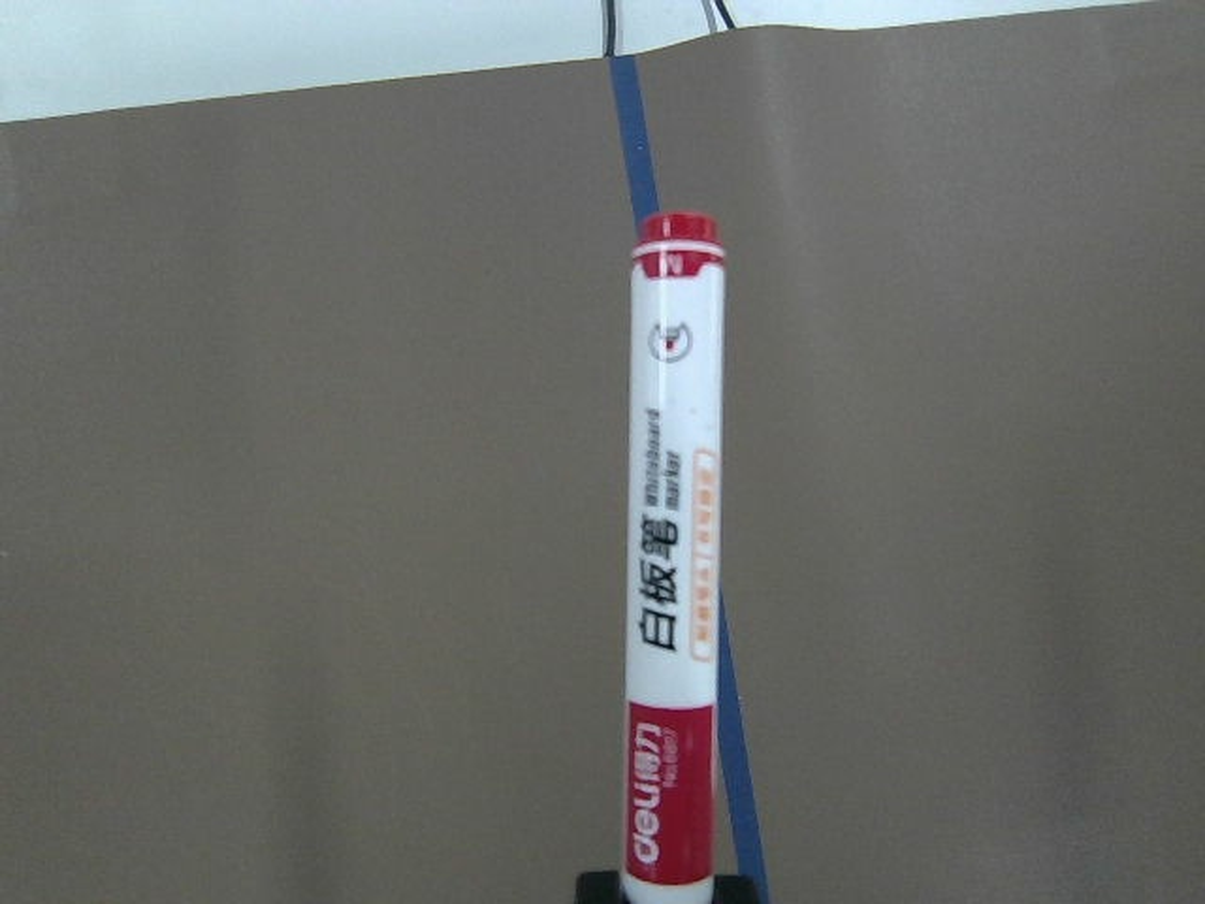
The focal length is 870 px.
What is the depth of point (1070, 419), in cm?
32.4
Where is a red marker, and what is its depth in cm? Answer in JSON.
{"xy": [680, 255], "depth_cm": 11.4}
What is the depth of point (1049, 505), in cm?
32.2
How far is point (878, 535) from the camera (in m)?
0.317
